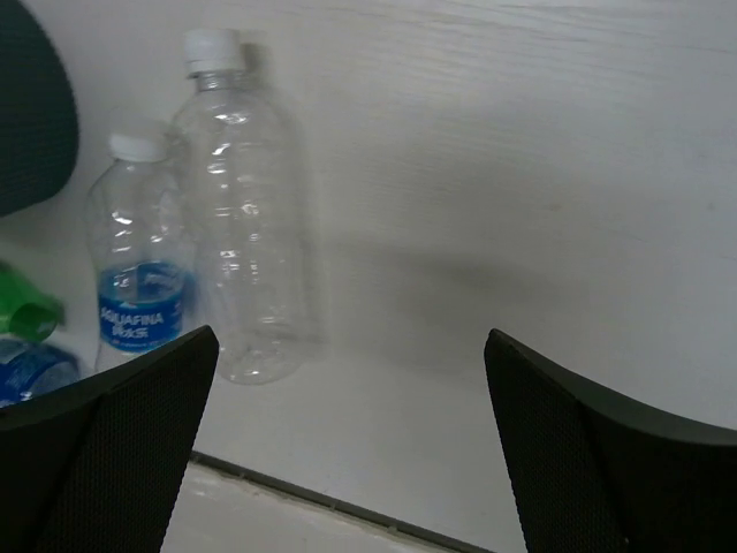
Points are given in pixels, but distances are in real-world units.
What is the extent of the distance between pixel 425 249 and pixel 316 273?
8.0 cm

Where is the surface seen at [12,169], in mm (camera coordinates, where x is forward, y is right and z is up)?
(289, -231, 74)

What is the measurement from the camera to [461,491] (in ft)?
1.198

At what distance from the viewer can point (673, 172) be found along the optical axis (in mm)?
233

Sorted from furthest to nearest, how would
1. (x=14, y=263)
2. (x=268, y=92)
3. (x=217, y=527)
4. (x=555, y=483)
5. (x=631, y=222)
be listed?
(x=217, y=527) → (x=14, y=263) → (x=268, y=92) → (x=631, y=222) → (x=555, y=483)

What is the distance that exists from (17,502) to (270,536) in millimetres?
453

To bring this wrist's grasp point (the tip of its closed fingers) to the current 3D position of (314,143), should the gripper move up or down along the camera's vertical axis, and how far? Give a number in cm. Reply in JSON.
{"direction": "up", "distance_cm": 10.3}

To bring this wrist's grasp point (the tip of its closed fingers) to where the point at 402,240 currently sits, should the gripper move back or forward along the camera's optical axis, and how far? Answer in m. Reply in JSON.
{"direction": "forward", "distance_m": 0.140}

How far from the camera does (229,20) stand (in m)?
0.262

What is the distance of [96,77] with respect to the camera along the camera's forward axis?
0.301 meters

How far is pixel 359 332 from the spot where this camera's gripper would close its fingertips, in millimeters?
179

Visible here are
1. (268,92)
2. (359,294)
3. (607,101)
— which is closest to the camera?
(607,101)

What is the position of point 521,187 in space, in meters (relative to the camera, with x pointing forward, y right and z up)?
(0.257, 0.087, 0.055)

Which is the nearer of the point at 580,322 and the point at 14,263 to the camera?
the point at 580,322

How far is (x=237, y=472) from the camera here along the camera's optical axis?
0.437m

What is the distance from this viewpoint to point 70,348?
42.6 cm

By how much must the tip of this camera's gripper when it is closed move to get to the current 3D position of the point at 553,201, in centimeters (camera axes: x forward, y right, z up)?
(10.6, 11.1, 6.3)

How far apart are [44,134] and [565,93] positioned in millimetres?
329

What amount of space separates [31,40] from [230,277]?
0.645 ft

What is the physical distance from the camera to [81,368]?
434mm

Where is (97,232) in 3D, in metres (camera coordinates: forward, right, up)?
(0.309, -0.188, 0.036)

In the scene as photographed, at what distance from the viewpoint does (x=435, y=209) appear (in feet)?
0.905

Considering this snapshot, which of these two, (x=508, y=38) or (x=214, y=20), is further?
(x=214, y=20)

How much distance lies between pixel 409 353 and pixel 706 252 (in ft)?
0.615

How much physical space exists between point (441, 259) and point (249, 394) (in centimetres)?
20.9

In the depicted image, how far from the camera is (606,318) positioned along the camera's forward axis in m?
0.275

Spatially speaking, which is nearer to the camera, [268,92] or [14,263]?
[268,92]
